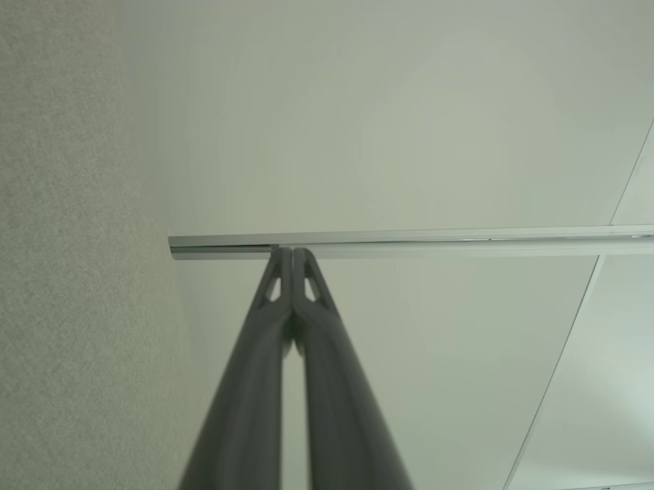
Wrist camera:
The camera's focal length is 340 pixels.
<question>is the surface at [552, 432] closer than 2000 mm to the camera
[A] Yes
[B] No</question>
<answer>A</answer>
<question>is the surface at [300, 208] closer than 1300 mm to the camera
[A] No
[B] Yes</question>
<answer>B</answer>
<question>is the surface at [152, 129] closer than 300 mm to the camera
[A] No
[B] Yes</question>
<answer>A</answer>
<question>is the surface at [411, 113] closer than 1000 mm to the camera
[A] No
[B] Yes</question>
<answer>B</answer>
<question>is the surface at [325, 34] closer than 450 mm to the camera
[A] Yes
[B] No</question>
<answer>B</answer>
